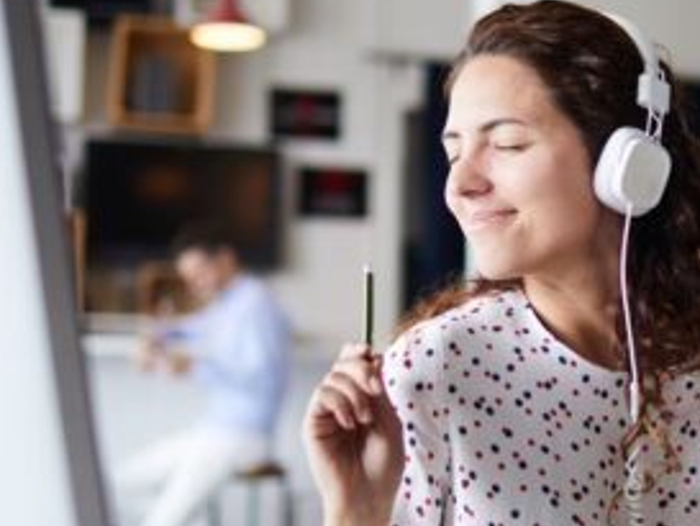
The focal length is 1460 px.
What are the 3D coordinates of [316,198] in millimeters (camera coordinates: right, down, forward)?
(-144, -287, 6662)

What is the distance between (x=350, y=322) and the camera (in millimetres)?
6630

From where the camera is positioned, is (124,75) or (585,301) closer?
(585,301)

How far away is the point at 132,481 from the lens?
19.1ft

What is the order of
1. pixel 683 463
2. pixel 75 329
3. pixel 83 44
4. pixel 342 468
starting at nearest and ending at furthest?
pixel 75 329 < pixel 342 468 < pixel 683 463 < pixel 83 44

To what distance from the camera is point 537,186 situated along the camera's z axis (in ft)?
5.06

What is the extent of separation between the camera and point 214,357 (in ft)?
18.2

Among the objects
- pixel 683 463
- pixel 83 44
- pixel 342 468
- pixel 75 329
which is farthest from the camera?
pixel 83 44

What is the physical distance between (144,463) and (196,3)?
2.07 meters

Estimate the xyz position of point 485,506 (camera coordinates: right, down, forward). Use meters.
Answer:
(0.13, 0.24, 1.44)

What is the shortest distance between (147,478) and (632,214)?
4429mm

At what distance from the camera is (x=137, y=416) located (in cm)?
638

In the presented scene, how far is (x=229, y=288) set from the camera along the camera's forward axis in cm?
591

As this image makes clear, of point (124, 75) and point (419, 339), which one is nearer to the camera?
point (419, 339)

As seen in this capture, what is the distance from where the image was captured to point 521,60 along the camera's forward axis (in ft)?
5.22

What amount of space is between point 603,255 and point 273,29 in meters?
5.08

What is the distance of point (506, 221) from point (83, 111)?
508 centimetres

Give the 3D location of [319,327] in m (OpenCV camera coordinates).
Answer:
(-0.13, 0.29, 6.63)

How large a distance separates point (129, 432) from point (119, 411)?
10cm

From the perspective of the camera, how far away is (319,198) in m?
6.66

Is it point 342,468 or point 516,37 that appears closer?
point 342,468

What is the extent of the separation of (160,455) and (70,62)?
1724 mm

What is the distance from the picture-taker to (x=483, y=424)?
1478mm
